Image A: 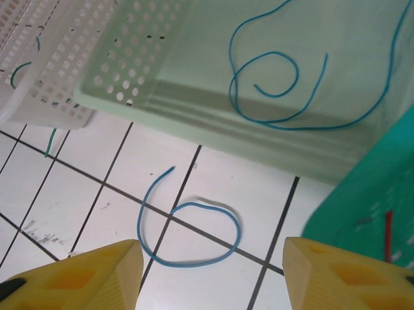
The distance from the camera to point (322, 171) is 5.3in.
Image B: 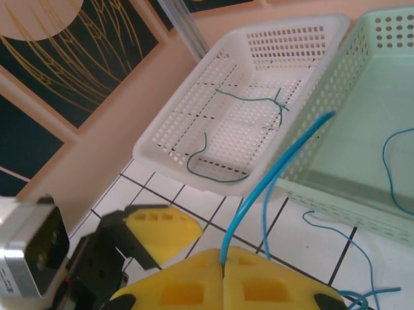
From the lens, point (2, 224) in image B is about 6.4in away.
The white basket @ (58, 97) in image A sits 10.8in from the camera.
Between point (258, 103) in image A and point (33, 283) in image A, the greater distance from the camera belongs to point (258, 103) in image A.
